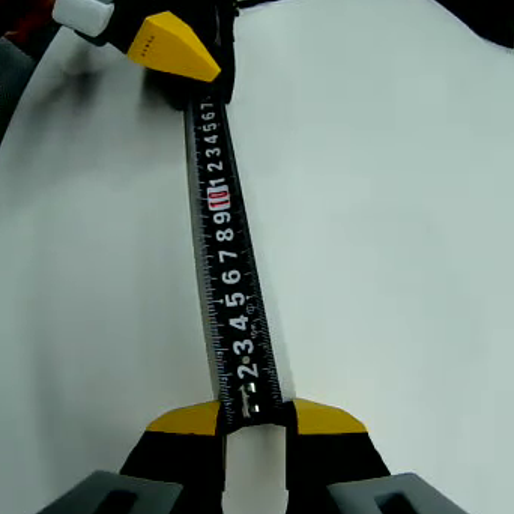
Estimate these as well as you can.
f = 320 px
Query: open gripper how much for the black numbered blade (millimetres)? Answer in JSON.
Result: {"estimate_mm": 23}
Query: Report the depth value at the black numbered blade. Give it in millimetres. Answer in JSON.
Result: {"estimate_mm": 121}
